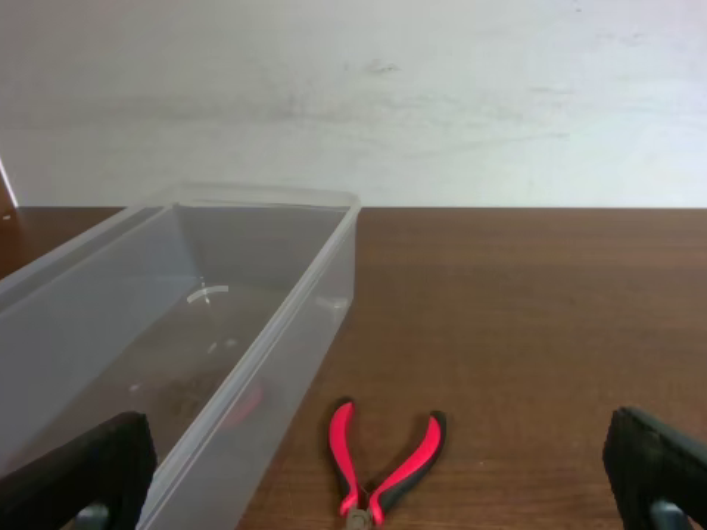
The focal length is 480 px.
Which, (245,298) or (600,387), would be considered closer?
(600,387)

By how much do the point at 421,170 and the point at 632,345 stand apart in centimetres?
33.0

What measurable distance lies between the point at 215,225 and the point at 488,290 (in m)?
0.257

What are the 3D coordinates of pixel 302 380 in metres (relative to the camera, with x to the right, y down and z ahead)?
(-0.034, 0.079, 0.328)

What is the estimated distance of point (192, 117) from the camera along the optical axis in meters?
0.612

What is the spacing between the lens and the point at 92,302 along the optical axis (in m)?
0.365

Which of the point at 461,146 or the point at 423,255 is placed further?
the point at 461,146

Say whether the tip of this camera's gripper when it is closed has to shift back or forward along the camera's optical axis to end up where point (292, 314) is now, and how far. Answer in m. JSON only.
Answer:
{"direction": "forward", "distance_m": 0.176}

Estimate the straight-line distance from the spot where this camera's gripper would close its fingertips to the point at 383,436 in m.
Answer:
0.227

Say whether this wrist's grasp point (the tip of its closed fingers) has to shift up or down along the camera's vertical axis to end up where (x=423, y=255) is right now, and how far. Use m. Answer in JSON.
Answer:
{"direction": "up", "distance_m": 0.044}

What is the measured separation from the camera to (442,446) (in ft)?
0.951

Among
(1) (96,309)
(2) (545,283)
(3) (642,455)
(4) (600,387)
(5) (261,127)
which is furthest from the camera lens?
(5) (261,127)

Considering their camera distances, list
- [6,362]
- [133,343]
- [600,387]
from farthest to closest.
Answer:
[133,343] > [600,387] > [6,362]

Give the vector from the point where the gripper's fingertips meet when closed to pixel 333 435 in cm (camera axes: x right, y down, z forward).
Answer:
(-1.7, 7.1, 20.0)

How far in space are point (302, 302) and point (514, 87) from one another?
1.335 ft

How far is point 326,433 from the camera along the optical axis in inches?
12.30

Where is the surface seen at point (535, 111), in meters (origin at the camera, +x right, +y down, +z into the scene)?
(0.215, -0.182, 0.552)

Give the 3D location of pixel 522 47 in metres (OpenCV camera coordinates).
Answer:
(0.189, -0.244, 0.523)

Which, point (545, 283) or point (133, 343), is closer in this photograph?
point (133, 343)

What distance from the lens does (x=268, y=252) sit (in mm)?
436

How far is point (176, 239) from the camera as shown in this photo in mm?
445

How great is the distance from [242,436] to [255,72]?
1.523 feet

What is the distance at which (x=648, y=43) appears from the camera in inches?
19.78

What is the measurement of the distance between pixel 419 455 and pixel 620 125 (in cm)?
47.6

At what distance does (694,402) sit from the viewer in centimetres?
31.3

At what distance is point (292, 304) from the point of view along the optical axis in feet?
0.893

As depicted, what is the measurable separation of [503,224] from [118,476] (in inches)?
21.23
